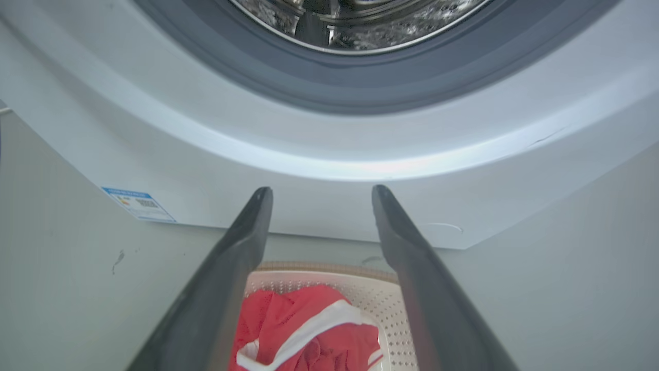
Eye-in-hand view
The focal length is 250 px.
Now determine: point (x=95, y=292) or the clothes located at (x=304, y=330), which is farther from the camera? point (x=95, y=292)
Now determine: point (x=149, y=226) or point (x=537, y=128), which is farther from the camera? point (x=149, y=226)
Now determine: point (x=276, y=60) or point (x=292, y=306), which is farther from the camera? point (x=292, y=306)
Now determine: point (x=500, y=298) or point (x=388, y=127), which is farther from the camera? point (x=500, y=298)
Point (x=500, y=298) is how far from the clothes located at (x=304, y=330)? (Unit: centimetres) 42.3 centimetres
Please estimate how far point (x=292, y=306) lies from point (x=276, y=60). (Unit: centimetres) 30.0 centimetres
